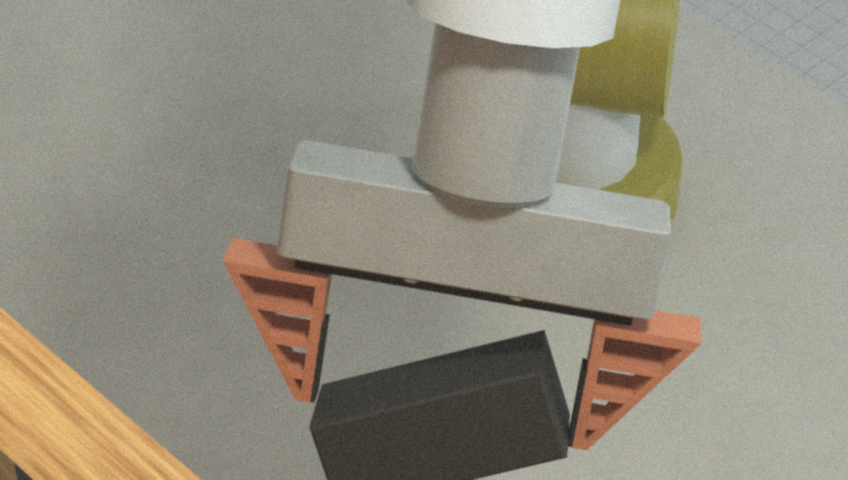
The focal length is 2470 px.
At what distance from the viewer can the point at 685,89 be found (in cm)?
138.2

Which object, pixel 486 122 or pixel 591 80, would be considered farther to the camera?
pixel 591 80

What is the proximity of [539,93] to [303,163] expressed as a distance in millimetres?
80

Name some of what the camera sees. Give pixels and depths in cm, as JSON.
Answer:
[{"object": "block", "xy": [446, 415], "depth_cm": 79.2}]

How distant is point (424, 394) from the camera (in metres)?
0.795

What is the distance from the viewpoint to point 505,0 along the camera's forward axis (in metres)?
0.729

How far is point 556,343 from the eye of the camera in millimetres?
1244

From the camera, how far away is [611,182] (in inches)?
50.20

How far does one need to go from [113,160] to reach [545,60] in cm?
63.0

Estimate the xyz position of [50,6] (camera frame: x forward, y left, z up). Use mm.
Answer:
(1439, 217, 136)

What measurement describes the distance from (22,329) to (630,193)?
0.855m

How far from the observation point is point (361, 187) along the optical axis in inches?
30.36

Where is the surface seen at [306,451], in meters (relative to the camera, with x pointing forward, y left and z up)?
(1.194, 0.057, -0.102)

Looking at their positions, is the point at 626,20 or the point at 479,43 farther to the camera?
the point at 626,20

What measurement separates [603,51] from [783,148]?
191 millimetres

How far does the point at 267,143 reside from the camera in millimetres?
1353

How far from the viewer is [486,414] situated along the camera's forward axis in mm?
791

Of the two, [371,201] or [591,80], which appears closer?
[371,201]
